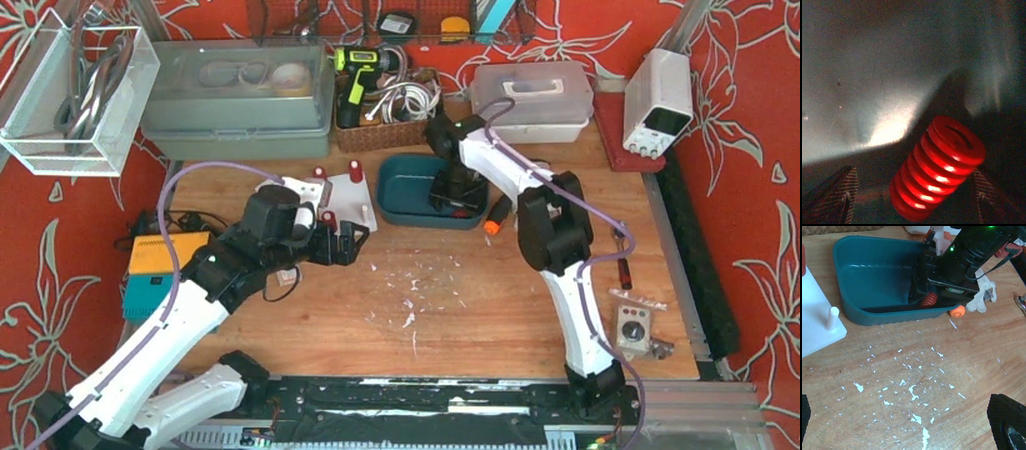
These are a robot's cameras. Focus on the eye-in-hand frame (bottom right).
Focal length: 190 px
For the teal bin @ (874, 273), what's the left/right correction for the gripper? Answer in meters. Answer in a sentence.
The horizontal offset in the image from the tool tip to the teal bin @ (874, 273) is 0.05 m to the left.

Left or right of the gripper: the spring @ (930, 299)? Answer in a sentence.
Compared with the jaws, the spring @ (930, 299) is off to the right.

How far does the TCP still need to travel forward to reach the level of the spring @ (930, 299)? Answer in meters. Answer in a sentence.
Along the gripper's pointing direction, the spring @ (930, 299) lies ahead of the fingertips by 0.28 m.

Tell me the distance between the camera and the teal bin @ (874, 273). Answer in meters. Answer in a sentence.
The teal bin @ (874, 273) lies at roughly 0.39 m from the camera.

